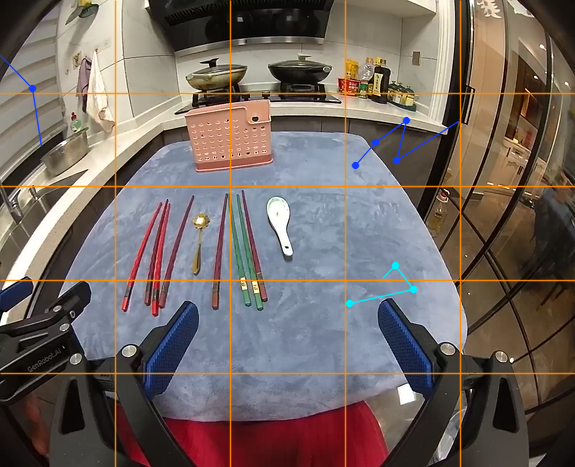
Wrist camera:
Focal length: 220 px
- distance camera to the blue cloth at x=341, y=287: 270 millimeters
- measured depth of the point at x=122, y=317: 231 millimeters
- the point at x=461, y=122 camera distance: 757 millimeters
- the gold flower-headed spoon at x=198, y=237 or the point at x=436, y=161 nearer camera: the gold flower-headed spoon at x=198, y=237
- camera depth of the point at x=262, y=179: 447 millimeters
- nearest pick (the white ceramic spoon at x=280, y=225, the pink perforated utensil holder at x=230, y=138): the white ceramic spoon
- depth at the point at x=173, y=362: 77 millimeters
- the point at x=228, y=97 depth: 912 millimeters
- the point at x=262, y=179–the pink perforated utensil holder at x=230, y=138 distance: 119 millimeters
